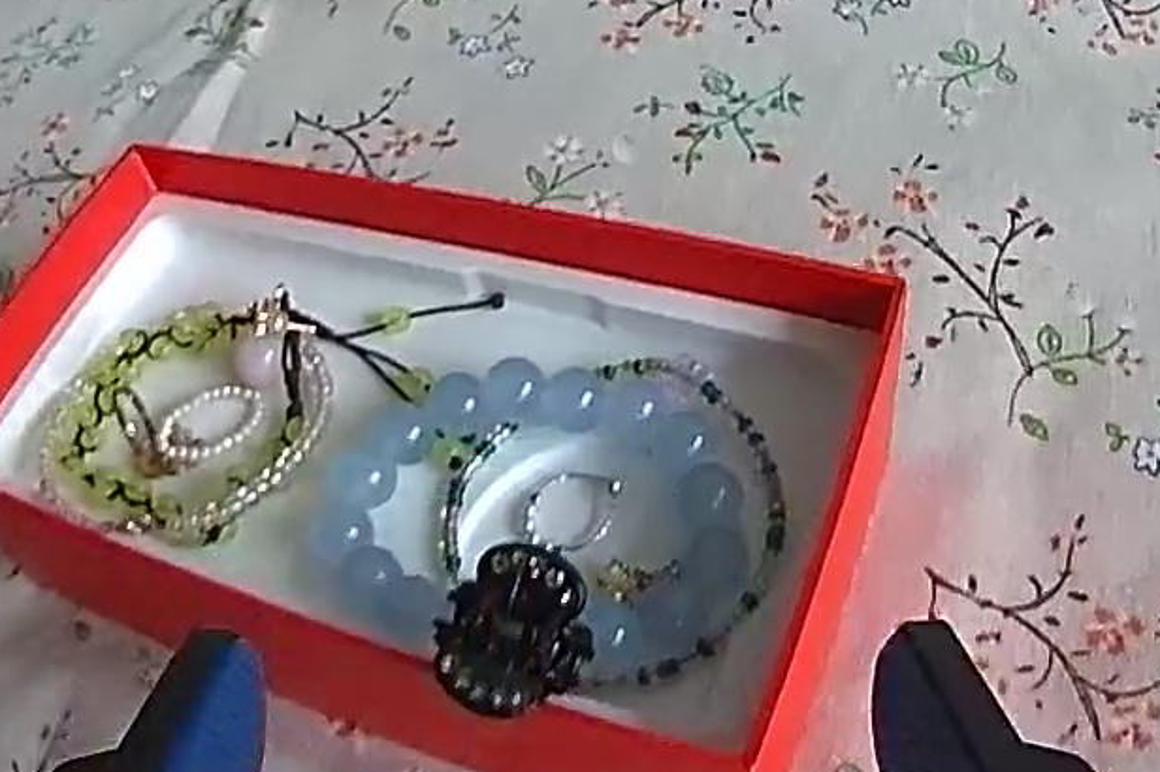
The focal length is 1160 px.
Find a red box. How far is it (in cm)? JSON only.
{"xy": [624, 769], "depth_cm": 16.9}
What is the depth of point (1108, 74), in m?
0.288
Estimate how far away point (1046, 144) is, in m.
0.274
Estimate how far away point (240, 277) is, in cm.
24.9
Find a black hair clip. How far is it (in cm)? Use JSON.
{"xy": [509, 641], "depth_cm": 16.1}
